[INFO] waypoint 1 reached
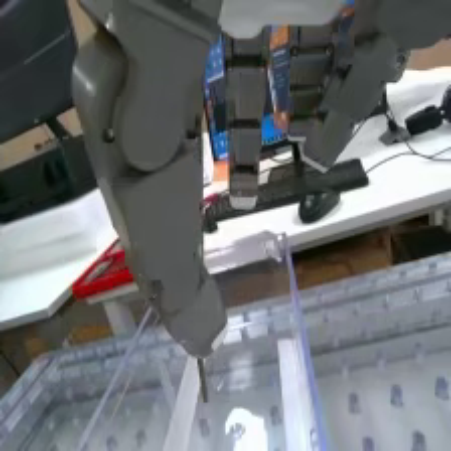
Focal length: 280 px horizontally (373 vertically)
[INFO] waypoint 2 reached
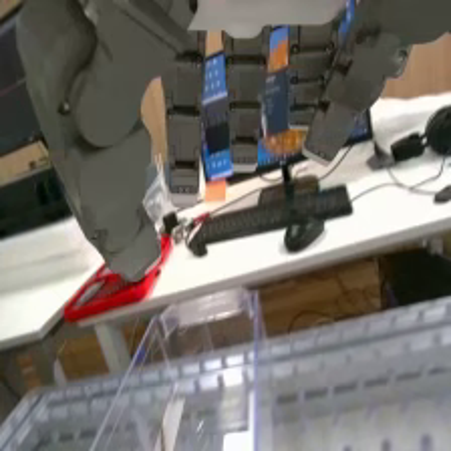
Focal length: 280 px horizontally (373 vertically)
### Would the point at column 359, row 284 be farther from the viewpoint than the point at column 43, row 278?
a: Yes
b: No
a

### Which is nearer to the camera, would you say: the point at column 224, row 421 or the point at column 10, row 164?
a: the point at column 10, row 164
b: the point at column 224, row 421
b

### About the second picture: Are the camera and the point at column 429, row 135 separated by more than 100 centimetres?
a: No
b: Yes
a

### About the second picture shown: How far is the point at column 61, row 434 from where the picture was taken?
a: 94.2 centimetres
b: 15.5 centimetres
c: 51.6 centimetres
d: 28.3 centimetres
d

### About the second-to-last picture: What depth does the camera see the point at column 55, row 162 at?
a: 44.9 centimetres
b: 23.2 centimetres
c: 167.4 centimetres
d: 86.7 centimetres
d

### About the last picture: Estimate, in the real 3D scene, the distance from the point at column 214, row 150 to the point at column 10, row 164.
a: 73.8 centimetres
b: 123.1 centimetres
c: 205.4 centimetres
c

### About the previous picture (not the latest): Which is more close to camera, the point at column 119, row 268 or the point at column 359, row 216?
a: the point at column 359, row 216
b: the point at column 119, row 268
a

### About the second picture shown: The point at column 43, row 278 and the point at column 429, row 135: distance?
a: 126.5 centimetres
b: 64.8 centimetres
a

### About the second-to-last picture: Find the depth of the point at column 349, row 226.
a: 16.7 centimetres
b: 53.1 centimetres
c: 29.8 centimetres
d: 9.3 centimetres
b

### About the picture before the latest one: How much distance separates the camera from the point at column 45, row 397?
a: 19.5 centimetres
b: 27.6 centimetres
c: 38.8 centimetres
b

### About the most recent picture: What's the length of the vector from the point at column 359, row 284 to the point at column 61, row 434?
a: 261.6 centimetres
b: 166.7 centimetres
b

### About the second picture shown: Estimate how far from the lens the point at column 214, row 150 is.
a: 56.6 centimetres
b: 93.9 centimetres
b

